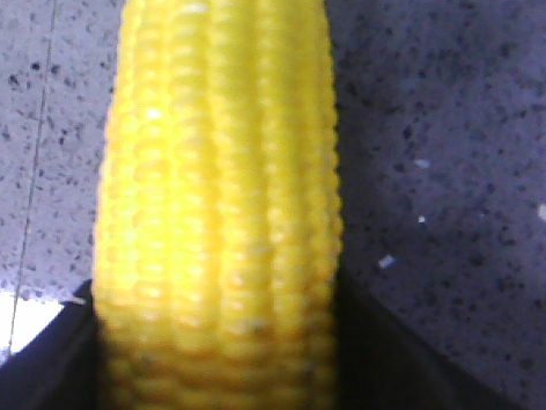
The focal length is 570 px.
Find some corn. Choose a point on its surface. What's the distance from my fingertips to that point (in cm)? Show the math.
Where the fingertips would meet: at (222, 320), depth ≈ 11.7 cm
Corn: at (218, 224), depth ≈ 9.4 cm
Forward = object depth − fingertip depth = 9.4 − 11.7 = -2.3 cm
Right of the fingertips ≈ -0.1 cm
Down from the fingertips ≈ -2.2 cm
Distance = √(forward² + right² + down²) = √((-2.3)² + (-0.1)² + (-2.2)²) = 3.2 cm
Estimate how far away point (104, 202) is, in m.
0.104
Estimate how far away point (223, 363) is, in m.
0.091
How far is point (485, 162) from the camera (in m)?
0.134
